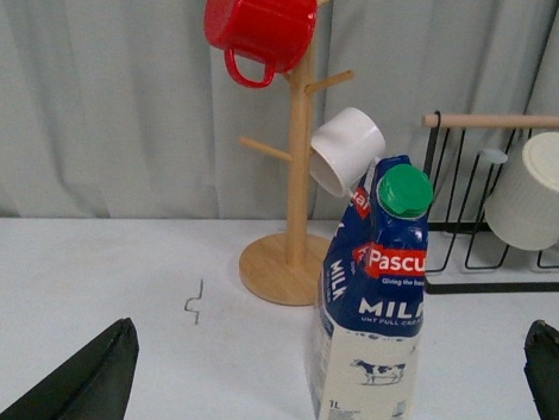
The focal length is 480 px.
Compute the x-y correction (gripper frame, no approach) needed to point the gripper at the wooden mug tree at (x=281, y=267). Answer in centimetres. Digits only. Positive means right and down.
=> -0.6, 23.6
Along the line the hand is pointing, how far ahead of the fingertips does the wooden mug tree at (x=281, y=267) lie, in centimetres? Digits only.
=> 35.6
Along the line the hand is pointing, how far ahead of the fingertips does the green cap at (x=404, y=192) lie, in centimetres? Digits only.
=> 16.9
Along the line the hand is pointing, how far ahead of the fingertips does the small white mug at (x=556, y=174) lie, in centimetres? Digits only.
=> 30.9
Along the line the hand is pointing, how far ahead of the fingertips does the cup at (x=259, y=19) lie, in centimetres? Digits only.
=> 30.8
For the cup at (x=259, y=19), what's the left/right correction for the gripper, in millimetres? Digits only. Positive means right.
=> -23
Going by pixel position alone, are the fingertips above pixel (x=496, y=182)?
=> no
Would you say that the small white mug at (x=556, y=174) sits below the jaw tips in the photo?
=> no
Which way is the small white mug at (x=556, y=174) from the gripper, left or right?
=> right
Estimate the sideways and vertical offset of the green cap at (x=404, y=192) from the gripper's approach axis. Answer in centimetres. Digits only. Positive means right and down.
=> 6.4, 5.2
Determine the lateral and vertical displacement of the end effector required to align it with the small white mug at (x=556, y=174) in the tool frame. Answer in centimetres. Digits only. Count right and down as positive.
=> 23.9, 10.3
